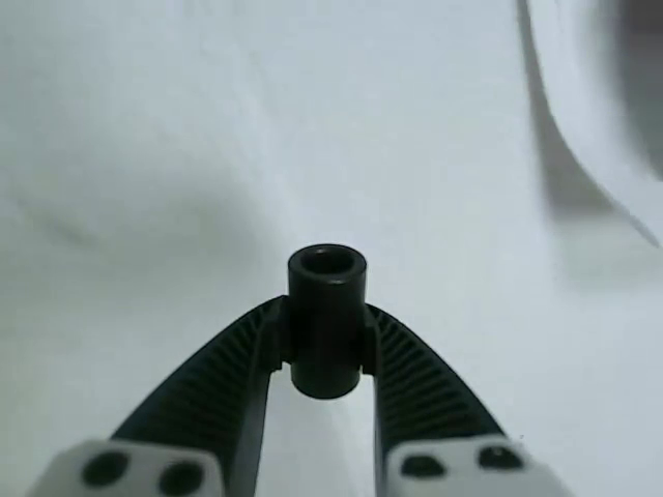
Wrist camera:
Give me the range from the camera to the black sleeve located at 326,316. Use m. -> The z-distance from the camera to the black sleeve located at 326,316 is 0.119 m.
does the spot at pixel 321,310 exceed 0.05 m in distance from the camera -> Yes
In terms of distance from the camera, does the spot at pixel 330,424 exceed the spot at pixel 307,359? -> Yes
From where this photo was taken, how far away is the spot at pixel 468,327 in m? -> The distance from the camera to the spot at pixel 468,327 comes out to 0.190 m.
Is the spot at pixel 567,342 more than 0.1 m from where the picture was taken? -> Yes
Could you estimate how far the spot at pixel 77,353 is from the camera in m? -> Along the camera's viewing axis, the spot at pixel 77,353 is 0.188 m out.
